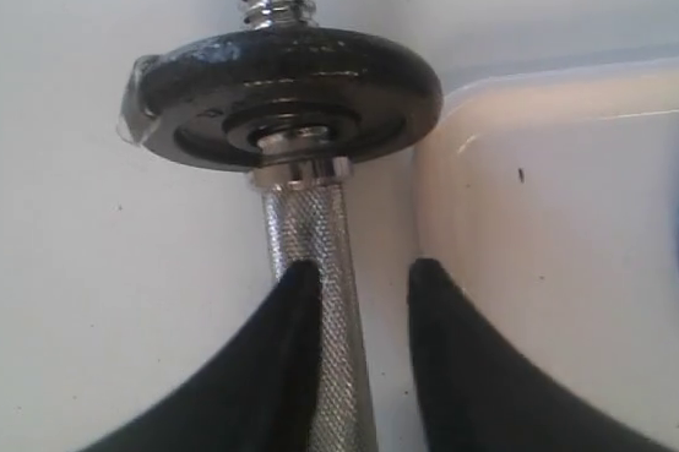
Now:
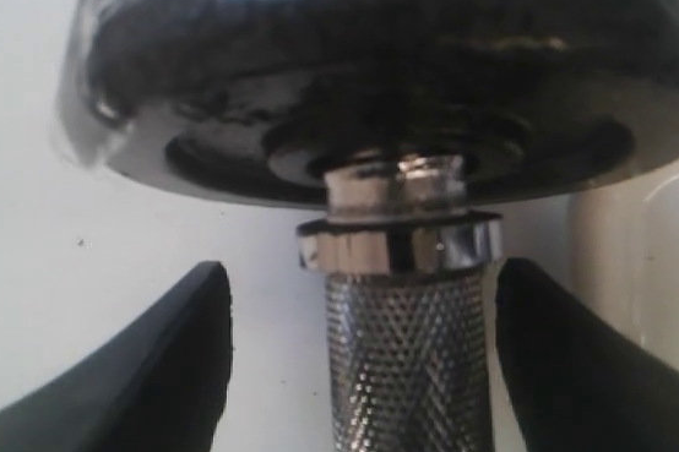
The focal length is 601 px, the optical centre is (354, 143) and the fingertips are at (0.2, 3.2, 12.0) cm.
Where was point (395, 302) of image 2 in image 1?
[294, 199]
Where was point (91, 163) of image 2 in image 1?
[139, 140]
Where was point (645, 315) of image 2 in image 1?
[465, 218]
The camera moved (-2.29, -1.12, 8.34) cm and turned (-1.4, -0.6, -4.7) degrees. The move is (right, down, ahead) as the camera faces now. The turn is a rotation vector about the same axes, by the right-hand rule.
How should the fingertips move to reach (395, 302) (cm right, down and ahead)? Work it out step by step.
Same point in image 1: (294, 199)
Lens distortion: small
With the camera's turn undone = (294, 199) rotated by (1.4, 0.6, 4.7) degrees = (297, 179)
Shift in y = 179 - 302 = -123 px
Pixels from centre = 179 - 143 = 36 px
Depth = (focal length * move down - pixels from centre * move ahead) / shift = (601 * (-1.12) - 36 * 8.34) / (-123) = (-673.12 - 300.24) / (-123) = -973.36 / (-123) = 7.9 cm
Right of the camera = (x - centre x) * depth / focal length = (395 - 354) * 7.9 / 601 = 0.5 cm
Down from the camera = (y - centre y) * depth / focal length = (302 - 143) * 7.9 / 601 = 2.1 cm
Offset = (right, down, depth) - fingertips = (0.5, 2.1, 7.9) - (0.2, 3.2, 12.0) = (0.3, -1.1, -4.1) cm
If I closed now, would that point be between the fingertips? no
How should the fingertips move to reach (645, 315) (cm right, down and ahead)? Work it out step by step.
Same point in image 1: (465, 218)
Lens distortion: small
With the camera's turn undone = (465, 218) rotated by (1.4, 0.6, 4.7) degrees = (465, 212)
Shift in x = 465 - 645 = -180 px
Pixels from centre = 465 - 354 = 111 px
Depth = (focal length * move right - pixels from centre * move ahead) / shift = (601 * (-2.29) - 111 * 8.34) / (-180) = (-1376.29 - 925.74) / (-180) = -2302.03 / (-180) = 12.8 cm
Right of the camera = (x - centre x) * depth / focal length = (645 - 354) * 12.8 / 601 = 6.2 cm
Down from the camera = (y - centre y) * depth / focal length = (315 - 143) * 12.8 / 601 = 3.7 cm
Offset = (right, down, depth) - fingertips = (6.2, 3.7, 12.8) - (0.2, 3.2, 12.0) = (6.0, 0.5, 0.8) cm
If I closed now, would that point be between the fingertips? no
